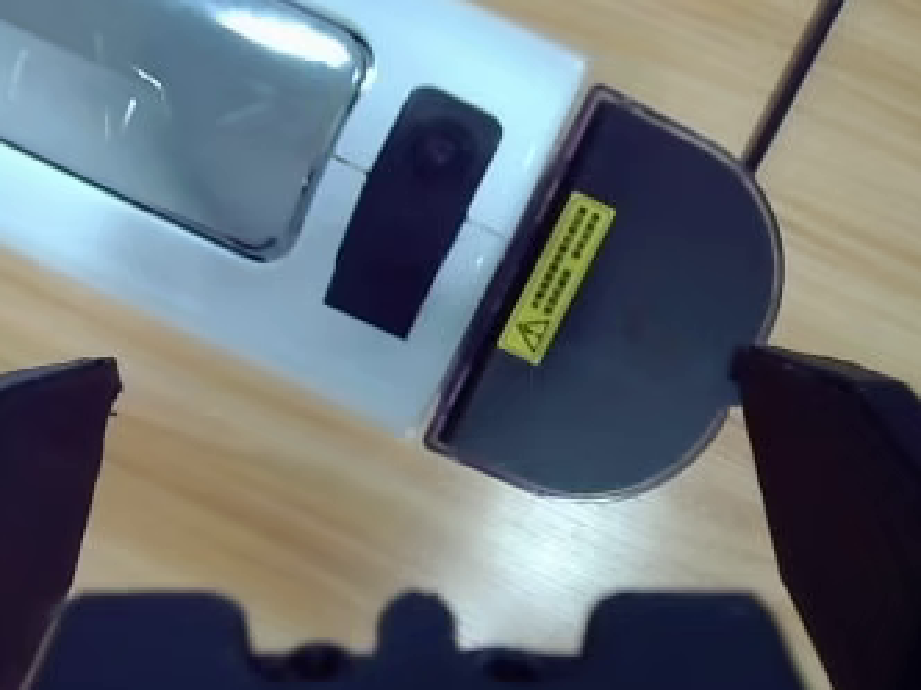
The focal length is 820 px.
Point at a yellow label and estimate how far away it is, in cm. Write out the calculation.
Location: (581, 225)
Edges: (518, 354), (595, 201)
Size in the image = sqrt((595 - 518)^2 + (354 - 201)^2) = 171 px
True size ≈ 4.4 cm
Distance = focal length * true size / size in the image = 820 * 4.4 / 171 = 21.1 cm
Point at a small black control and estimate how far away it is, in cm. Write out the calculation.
Location: (439, 148)
Edges: (360, 316), (460, 103)
Size in the image = sqrt((460 - 360)^2 + (316 - 103)^2) = 235 px
True size ≈ 4.7 cm
Distance = focal length * true size / size in the image = 820 * 4.7 / 235 = 16.4 cm
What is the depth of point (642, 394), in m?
0.218
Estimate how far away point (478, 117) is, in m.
0.163
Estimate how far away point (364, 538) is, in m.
0.398
